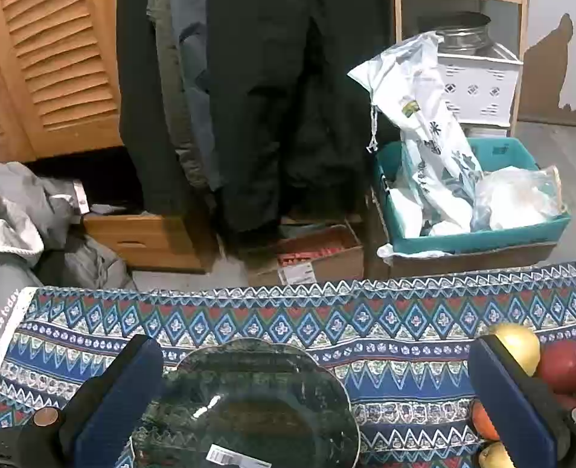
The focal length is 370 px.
[INFO] the white sticker label at x=238, y=459 distance from viewpoint: 35.1 cm
[INFO] more remote of the patterned tablecloth at x=407, y=323 and point x=160, y=250: point x=160, y=250
[INFO] point x=53, y=142 camera depth: 74.7 cm
[INFO] depth excess of point x=142, y=63 over point x=51, y=417: 47.6 cm
[INFO] distance camera to the black coat at x=255, y=34: 47.6 cm
[INFO] point x=572, y=377 observed depth: 30.3 cm
